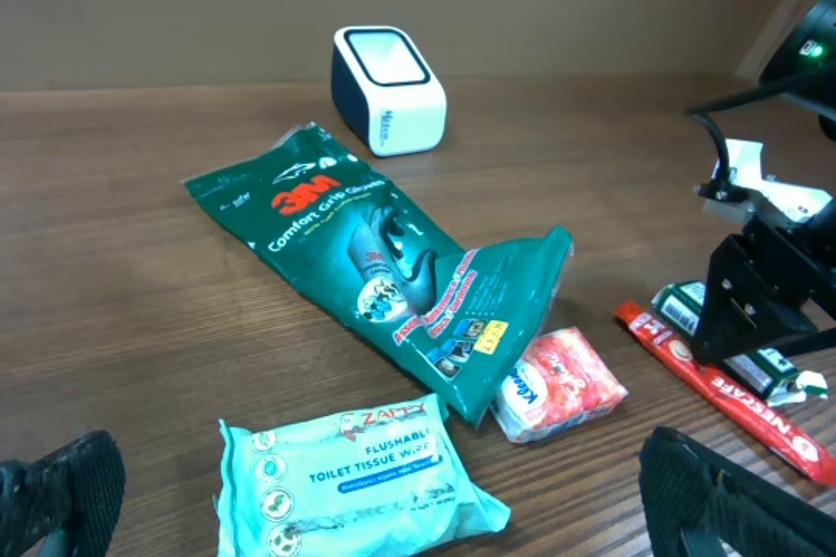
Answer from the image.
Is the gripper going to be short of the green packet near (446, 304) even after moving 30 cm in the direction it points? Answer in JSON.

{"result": false}

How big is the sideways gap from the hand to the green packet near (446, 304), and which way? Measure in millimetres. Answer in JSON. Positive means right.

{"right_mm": 41}

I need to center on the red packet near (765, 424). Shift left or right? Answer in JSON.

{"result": "right"}

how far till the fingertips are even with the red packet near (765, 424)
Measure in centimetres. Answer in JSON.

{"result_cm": 16.3}

